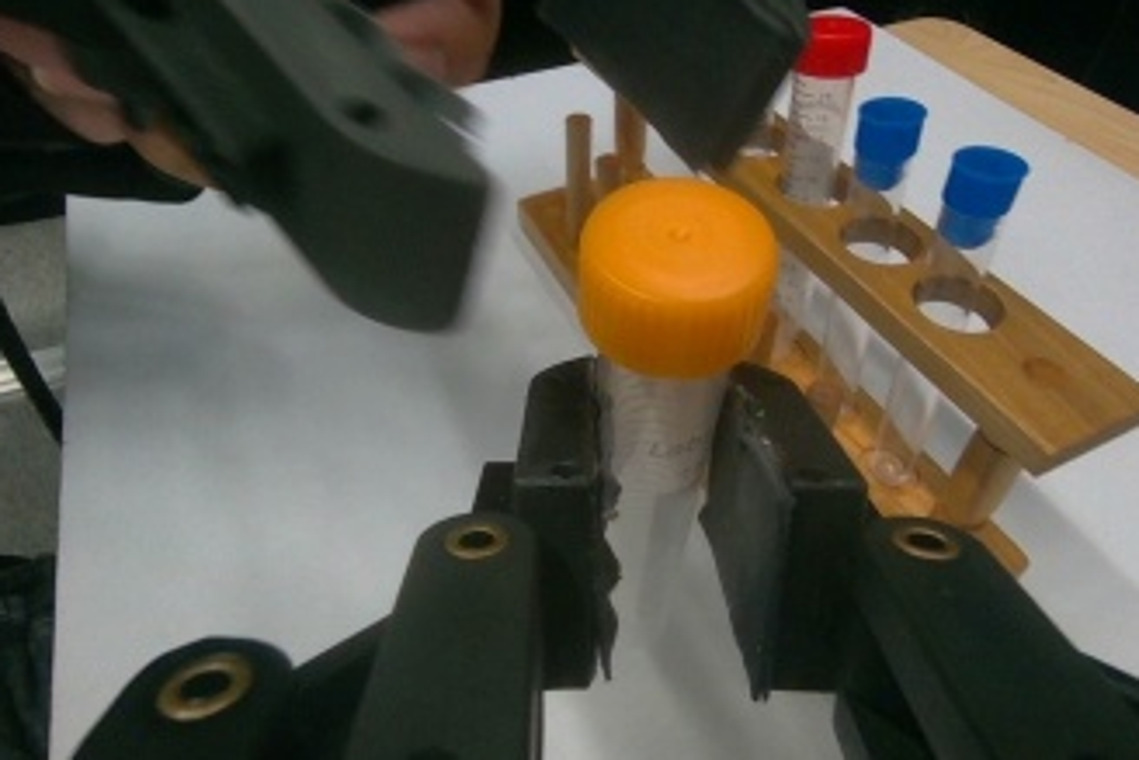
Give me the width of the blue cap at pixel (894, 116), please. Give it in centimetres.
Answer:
1.5
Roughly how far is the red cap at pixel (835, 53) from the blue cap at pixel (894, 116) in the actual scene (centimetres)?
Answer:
2.5
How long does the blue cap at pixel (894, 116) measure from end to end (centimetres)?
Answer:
2.2
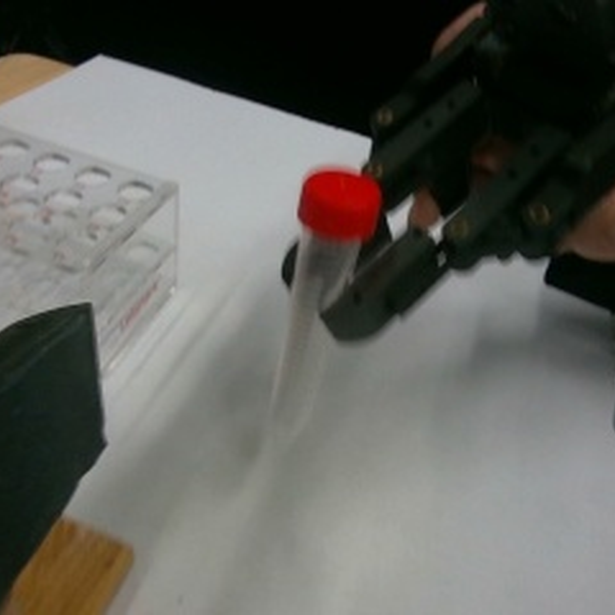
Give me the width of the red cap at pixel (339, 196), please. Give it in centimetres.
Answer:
2.1
